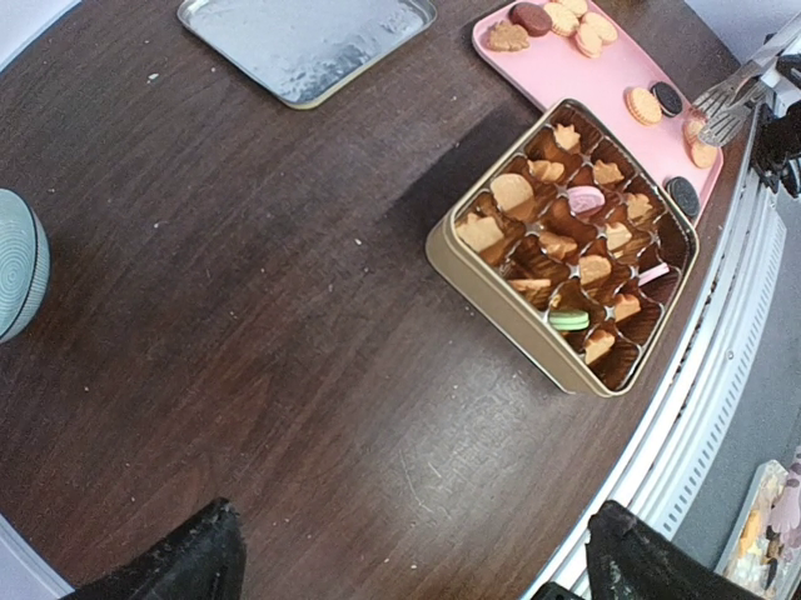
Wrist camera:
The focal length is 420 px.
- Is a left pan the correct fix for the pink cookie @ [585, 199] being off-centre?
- no
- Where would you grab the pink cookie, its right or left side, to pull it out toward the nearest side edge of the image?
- right
